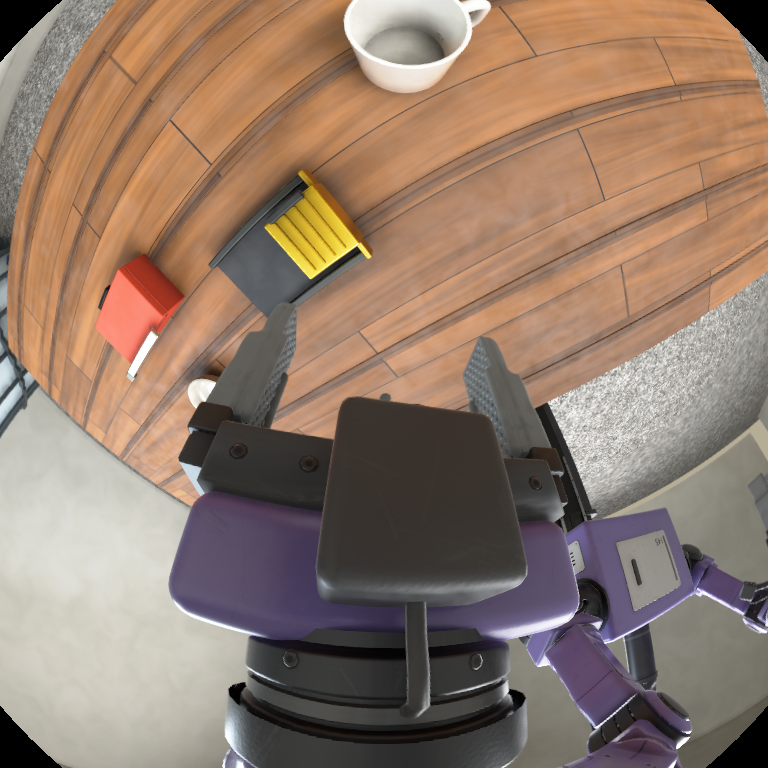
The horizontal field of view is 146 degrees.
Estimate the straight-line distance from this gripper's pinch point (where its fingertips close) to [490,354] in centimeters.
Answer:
5.4

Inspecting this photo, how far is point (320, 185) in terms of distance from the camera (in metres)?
0.232

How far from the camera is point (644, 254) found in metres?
0.267

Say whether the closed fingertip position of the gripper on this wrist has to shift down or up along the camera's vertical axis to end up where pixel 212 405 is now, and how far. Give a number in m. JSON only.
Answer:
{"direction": "down", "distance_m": 0.029}

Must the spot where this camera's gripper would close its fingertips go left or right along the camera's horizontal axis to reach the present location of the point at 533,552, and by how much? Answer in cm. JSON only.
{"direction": "right", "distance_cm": 3.4}

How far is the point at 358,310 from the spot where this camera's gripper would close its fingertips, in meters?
0.206

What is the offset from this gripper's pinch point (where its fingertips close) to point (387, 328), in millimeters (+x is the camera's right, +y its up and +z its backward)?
(3, 45, -209)

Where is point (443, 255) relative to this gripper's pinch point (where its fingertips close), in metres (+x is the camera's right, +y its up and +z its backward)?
(0.063, 0.116, -0.146)

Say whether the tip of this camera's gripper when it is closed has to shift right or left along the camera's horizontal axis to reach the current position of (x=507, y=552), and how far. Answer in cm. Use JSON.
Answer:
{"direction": "right", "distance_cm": 1.7}

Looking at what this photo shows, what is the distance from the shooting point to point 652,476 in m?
2.243

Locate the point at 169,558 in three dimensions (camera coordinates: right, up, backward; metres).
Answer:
(-2.260, -1.838, -2.238)

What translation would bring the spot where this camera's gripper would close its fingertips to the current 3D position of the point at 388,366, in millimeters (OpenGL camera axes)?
(5, 1, -248)

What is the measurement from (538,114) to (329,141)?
0.699 feet

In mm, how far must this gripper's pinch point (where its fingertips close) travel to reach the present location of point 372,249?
189

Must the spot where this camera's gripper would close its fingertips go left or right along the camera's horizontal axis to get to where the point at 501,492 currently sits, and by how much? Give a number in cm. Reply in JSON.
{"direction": "right", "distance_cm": 1.8}

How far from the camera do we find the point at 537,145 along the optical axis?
0.690 ft

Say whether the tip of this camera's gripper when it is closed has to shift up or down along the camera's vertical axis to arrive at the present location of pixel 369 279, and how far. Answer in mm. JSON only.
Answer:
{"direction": "up", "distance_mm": 94}

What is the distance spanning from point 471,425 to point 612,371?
5.972ft

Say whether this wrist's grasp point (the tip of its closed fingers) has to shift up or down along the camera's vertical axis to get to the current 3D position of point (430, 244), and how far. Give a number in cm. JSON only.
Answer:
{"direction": "up", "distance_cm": 12.6}

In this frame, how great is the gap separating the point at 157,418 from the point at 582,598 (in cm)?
85.9
